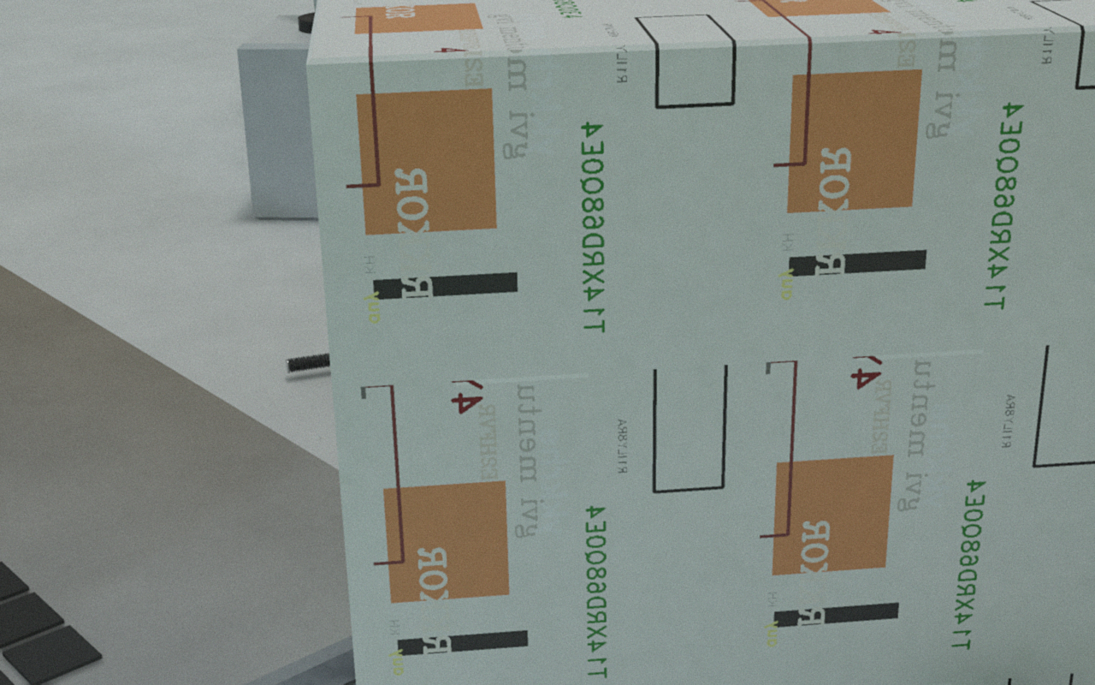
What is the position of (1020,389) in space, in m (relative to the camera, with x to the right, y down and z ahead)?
(0.082, 0.008, 0.271)

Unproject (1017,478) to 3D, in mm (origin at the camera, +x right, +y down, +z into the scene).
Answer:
(83, 24, 278)

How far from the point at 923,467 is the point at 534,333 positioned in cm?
7.4

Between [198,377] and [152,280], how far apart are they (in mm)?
99

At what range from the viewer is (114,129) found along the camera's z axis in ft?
2.641

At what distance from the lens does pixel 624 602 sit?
27.9 centimetres

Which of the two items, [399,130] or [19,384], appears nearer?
[399,130]

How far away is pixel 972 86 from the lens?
0.249m

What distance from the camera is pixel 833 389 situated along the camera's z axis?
0.876 ft

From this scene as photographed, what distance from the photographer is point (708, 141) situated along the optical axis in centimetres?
24.8

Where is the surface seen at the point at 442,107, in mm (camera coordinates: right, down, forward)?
(-16, -36, 241)

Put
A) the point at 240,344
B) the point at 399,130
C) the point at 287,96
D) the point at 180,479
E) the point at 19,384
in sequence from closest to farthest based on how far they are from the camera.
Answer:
the point at 399,130, the point at 180,479, the point at 19,384, the point at 240,344, the point at 287,96

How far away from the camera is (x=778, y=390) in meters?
0.266

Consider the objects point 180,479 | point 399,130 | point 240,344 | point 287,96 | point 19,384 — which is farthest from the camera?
point 287,96

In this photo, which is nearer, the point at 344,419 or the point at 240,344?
the point at 344,419

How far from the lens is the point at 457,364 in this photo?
258mm

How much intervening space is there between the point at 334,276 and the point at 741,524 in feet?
0.277

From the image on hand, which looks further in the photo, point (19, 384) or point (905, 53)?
point (19, 384)

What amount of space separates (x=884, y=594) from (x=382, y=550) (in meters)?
0.091

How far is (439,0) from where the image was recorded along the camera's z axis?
278 mm

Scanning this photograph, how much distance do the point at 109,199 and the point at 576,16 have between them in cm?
47.7

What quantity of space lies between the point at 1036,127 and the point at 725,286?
5.6 centimetres

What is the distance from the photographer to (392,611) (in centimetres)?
27.5
